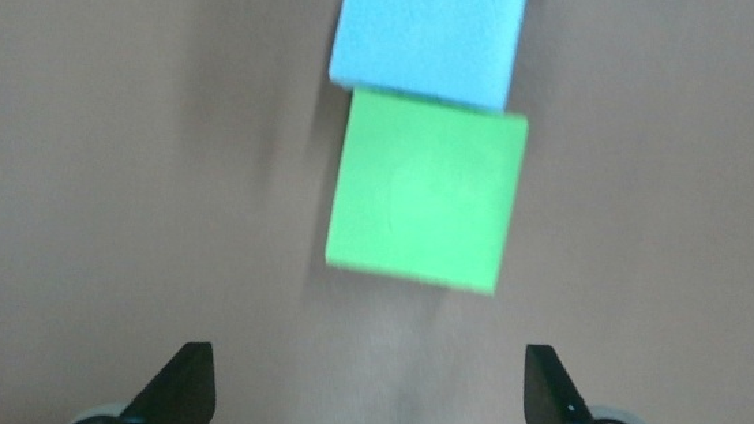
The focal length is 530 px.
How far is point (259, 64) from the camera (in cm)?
23.5
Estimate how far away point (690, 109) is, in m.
0.240
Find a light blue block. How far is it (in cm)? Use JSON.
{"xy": [432, 4], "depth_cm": 17.4}
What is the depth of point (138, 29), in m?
0.232
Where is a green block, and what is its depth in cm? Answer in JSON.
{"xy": [426, 199], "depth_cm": 18.1}
